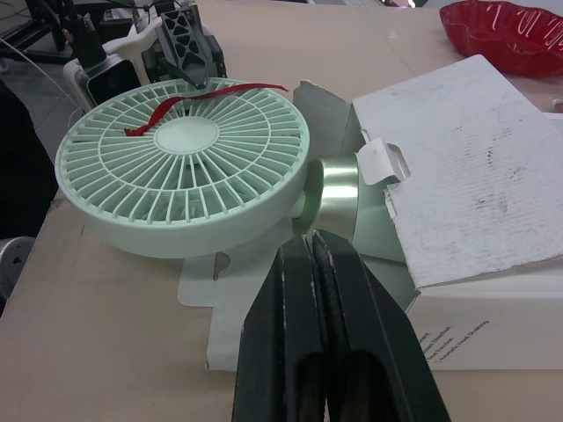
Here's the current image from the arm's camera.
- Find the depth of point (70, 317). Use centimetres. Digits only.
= 19.2
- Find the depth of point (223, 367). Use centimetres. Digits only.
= 17.9
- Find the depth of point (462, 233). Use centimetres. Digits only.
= 14.3
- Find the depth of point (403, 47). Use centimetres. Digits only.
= 49.9
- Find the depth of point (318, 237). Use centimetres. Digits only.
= 8.4
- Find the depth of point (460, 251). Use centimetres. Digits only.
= 13.8
